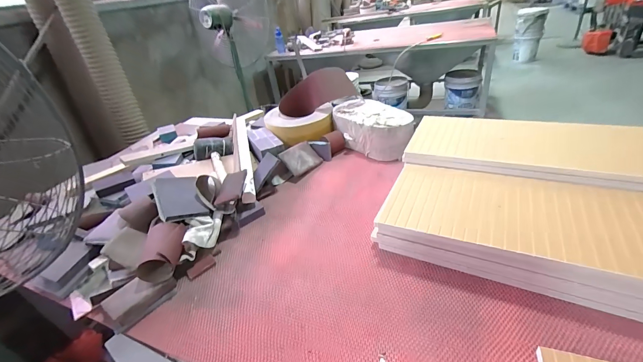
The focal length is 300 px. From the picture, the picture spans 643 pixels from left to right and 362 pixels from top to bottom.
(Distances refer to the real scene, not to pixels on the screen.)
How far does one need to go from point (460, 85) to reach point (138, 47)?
7.150ft

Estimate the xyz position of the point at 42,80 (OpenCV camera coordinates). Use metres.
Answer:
(-1.101, -0.397, 1.197)

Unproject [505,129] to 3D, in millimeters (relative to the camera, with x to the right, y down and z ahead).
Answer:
(444, -125, 733)

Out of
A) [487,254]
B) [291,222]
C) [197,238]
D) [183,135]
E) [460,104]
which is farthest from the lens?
[460,104]

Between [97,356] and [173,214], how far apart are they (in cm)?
85.3

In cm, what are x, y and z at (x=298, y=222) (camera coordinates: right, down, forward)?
(-5.6, 10.1, 73.7)

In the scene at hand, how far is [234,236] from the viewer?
2.440 ft

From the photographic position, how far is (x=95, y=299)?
60.0 cm

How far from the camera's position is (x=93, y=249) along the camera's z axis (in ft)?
2.347

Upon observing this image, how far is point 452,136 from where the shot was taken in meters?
0.757

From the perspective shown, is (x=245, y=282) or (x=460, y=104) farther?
(x=460, y=104)

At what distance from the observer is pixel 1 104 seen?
3.177ft

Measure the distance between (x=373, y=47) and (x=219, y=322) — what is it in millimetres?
2322

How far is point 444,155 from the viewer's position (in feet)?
2.277

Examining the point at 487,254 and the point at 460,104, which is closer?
the point at 487,254

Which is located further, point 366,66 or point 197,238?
point 366,66

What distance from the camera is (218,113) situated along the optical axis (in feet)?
7.221

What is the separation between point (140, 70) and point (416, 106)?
7.074ft

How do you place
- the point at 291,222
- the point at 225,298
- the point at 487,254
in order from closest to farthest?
1. the point at 487,254
2. the point at 225,298
3. the point at 291,222

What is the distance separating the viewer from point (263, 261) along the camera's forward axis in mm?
671

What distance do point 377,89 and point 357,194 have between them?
6.109 ft

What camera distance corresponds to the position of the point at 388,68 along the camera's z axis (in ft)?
8.045

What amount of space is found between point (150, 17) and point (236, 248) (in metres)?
1.611
